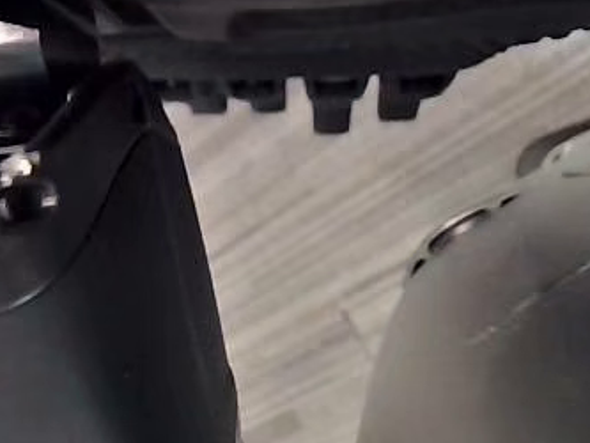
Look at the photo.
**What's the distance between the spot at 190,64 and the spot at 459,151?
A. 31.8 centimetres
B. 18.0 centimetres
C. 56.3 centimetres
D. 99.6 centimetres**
C

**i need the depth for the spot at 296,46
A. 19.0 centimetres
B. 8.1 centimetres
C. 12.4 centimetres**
B

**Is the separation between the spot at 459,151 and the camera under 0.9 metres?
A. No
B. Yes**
B

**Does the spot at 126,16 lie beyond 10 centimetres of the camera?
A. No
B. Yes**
A

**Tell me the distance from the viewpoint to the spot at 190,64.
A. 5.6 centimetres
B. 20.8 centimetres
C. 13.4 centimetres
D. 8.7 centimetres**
D

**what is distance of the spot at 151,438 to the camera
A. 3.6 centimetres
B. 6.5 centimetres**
B

